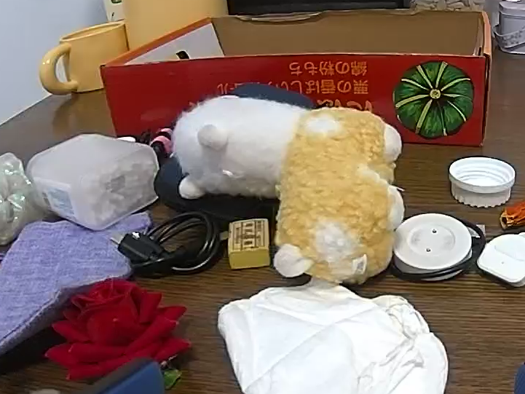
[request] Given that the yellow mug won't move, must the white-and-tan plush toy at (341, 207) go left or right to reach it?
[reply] left
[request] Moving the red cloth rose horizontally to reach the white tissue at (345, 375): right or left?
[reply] right
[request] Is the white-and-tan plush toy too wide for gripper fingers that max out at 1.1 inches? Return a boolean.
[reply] true
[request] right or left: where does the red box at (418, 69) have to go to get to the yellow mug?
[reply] left
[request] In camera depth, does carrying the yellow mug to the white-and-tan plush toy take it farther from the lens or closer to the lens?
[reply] closer
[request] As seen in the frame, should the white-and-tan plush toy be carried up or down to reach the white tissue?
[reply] down
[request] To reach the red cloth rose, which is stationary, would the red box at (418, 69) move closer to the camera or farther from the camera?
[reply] closer
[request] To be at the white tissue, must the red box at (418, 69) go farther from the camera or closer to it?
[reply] closer
